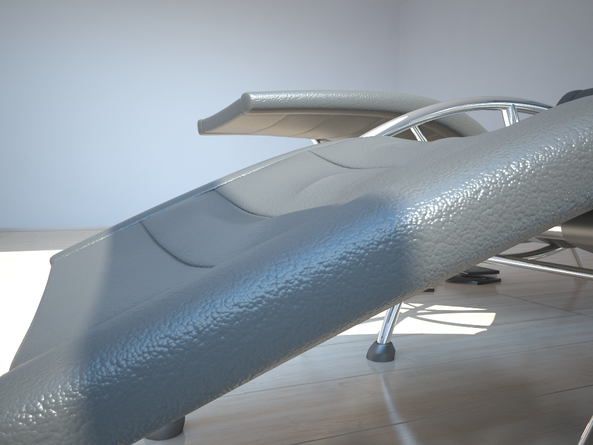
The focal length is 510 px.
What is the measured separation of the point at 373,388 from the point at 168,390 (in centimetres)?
99

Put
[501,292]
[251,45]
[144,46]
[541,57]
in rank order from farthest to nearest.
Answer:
[251,45]
[144,46]
[541,57]
[501,292]

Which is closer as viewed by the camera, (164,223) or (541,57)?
(164,223)

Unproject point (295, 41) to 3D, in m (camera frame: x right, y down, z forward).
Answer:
(-0.01, -2.24, 6.36)

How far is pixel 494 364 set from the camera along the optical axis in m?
1.33

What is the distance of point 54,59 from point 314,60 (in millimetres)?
2992

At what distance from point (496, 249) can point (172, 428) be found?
0.79 metres

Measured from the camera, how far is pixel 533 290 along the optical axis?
7.63 feet

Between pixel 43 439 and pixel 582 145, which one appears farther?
pixel 582 145

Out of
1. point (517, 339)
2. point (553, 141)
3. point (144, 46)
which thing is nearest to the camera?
point (553, 141)

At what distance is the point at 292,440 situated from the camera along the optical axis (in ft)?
3.02

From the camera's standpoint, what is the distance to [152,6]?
18.7ft

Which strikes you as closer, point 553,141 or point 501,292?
point 553,141

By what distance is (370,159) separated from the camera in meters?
0.73

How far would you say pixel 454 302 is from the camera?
2.07m

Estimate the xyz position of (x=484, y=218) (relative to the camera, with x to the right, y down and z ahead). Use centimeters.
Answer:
(11, 0, 29)

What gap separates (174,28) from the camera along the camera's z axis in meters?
5.80

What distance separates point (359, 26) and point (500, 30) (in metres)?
1.99

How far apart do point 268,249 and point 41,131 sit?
579 cm

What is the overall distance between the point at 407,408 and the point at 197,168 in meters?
5.23

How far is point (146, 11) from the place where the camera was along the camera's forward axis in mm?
5674

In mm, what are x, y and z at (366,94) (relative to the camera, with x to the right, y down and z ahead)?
(184, -337, 1356)

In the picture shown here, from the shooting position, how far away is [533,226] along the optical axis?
30 centimetres
